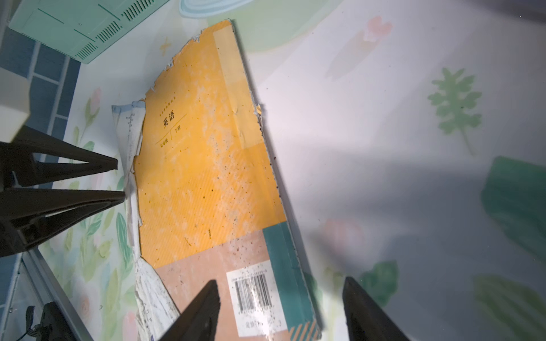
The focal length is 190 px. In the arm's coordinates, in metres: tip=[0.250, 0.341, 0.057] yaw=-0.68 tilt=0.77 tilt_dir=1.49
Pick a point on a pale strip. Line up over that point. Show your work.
Pale strip: at (233, 74)
Going straight down, the gripper lands at: (305, 261)
Error right in the image ≈ -0.063 m
Error up in the image ≈ 0.147 m
Image right, in the arm's axes = (cos(yaw), sin(yaw)) = (cos(-0.68), sin(-0.68)) = (0.778, -0.629)
Image up, in the arm's axes = (-sin(yaw), cos(yaw)) = (0.629, 0.778)
Move = error right · image right + error up · image up = -0.063 · (0.778, -0.629) + 0.147 · (0.629, 0.778) = (0.043, 0.154) m
Goal = tip + move = (0.250, 0.341) + (0.043, 0.154) = (0.293, 0.495) m
Distance to move = √(0.043² + 0.154²) = 0.160 m
Lined up before the move (within 0.02 m)? 0.160 ≥ 0.02, so no
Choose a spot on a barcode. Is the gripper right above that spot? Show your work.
Barcode: at (252, 290)
Going straight down, the gripper lands at: (305, 261)
Error right in the image ≈ -0.039 m
Error up in the image ≈ -0.023 m
Image right, in the arm's axes = (cos(yaw), sin(yaw)) = (cos(-0.68), sin(-0.68)) = (0.778, -0.629)
Image up, in the arm's axes = (-sin(yaw), cos(yaw)) = (0.629, 0.778)
Move = error right · image right + error up · image up = -0.039 · (0.778, -0.629) + (-0.023) · (0.629, 0.778) = (-0.045, 0.007) m
Goal = tip + move = (0.250, 0.341) + (-0.045, 0.007) = (0.205, 0.348) m
Distance to move = √((-0.045)² + 0.007²) = 0.046 m
Lined up (within 0.02 m)? 0.046 ≥ 0.02, so no
